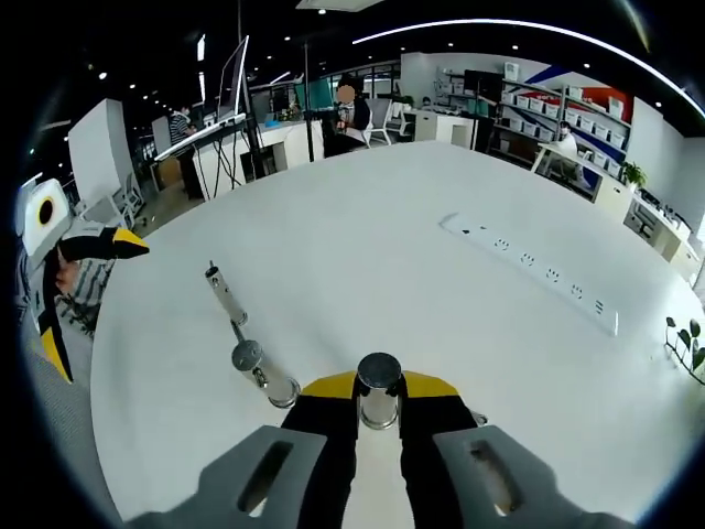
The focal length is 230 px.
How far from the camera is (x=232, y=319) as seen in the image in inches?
7.62

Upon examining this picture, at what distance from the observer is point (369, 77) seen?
4.082m

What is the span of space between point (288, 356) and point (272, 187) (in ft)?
1.333

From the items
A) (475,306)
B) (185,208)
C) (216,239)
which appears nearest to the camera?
(475,306)

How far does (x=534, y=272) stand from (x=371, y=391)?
264 millimetres

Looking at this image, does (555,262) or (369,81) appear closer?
(555,262)

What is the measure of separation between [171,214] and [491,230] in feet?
11.776

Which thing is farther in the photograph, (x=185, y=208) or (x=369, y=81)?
(x=369, y=81)

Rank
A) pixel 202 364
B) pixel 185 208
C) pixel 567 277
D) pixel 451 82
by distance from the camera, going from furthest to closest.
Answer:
1. pixel 451 82
2. pixel 185 208
3. pixel 567 277
4. pixel 202 364

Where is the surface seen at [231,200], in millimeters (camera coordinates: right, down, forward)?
(-294, -153, 432)

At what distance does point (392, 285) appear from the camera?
0.234 m

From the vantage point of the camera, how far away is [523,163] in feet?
11.696

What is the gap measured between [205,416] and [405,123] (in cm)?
397.8

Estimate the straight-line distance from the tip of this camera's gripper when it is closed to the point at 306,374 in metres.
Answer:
0.066

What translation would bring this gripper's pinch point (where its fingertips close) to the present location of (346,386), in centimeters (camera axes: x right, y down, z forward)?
(-1.3, -1.1, -3.2)

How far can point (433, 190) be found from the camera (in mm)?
423

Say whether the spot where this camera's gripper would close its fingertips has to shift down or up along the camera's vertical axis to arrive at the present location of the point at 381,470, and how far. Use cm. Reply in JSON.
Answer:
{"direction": "down", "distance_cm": 6.6}

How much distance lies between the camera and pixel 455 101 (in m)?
3.966

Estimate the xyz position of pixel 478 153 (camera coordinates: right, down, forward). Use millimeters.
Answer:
(429, -447, 741)

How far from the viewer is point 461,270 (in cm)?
24.9

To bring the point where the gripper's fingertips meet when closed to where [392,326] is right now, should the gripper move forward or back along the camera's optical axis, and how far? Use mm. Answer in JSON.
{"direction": "forward", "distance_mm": 71}

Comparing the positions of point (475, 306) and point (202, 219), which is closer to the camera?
point (475, 306)

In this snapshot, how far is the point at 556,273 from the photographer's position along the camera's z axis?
0.785 ft

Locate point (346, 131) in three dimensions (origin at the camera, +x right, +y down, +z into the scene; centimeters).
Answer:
(-20.8, -142.8, 209.9)

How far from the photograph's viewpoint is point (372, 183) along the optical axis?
44.7 centimetres

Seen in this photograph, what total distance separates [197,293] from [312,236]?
0.170 m

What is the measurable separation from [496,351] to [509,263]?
5.27 inches
